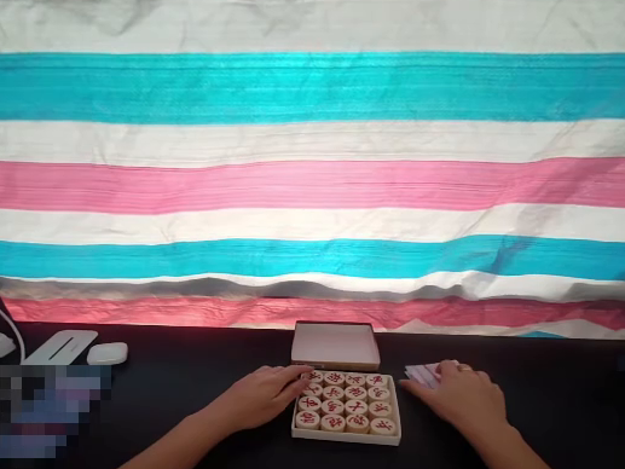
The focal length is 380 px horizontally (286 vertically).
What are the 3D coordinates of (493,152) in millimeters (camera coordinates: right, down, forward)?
(206, -118, 484)

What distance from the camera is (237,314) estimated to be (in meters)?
0.61

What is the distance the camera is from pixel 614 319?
2.048 feet

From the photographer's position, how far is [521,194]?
53.1 cm

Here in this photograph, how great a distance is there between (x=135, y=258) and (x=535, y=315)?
24.55 inches

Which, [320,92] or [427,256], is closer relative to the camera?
[320,92]

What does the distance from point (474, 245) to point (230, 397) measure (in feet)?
1.38

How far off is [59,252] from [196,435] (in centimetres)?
38.3

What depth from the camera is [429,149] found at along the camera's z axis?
48.5 cm

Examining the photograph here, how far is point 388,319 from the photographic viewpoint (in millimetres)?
592

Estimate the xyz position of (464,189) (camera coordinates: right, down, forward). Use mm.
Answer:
(186, -69, 503)

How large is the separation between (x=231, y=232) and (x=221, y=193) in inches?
2.55

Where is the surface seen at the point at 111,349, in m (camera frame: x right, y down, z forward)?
(-0.284, 0.211, 0.504)

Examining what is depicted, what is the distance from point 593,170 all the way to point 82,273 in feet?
2.30

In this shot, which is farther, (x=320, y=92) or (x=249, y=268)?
(x=249, y=268)

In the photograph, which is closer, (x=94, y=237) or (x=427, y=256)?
(x=94, y=237)

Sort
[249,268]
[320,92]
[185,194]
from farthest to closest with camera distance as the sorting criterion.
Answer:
[249,268] > [185,194] > [320,92]

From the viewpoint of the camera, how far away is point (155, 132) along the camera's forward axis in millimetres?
440

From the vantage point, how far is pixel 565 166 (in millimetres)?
520

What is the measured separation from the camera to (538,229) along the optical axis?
0.53 meters

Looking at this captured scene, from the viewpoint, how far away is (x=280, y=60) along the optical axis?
0.41 metres

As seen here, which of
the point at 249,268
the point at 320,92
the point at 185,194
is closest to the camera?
the point at 320,92

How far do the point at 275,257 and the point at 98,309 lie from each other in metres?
0.33
